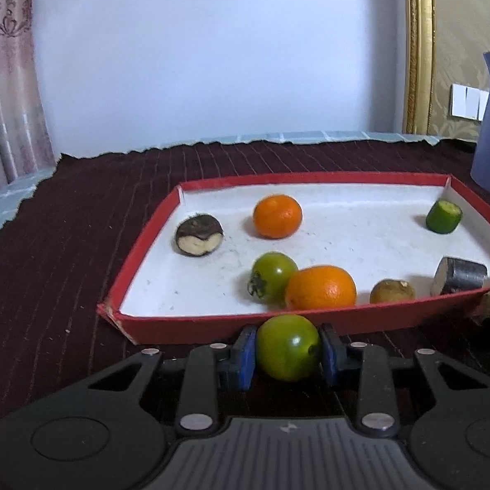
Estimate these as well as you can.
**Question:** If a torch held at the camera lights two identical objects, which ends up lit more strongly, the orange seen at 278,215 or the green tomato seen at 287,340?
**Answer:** the green tomato

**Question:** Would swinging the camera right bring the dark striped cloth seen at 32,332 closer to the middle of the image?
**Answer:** no

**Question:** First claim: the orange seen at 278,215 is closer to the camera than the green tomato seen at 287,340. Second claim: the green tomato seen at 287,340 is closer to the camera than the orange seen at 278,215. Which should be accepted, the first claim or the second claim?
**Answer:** the second claim

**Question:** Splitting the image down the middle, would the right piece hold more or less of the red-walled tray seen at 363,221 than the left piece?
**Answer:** more

